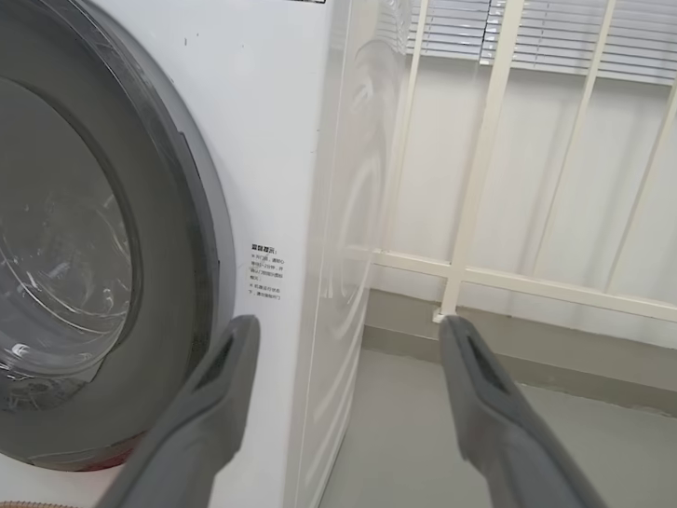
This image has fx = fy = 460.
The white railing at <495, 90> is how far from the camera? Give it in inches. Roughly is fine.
46 inches
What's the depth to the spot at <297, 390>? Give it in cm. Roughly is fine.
43 centimeters
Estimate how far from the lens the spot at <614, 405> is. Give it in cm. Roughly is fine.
114 centimeters
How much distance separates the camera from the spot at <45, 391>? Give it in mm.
478 millimeters
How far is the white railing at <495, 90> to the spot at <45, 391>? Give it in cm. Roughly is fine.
112 centimeters
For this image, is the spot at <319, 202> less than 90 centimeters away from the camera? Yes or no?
yes
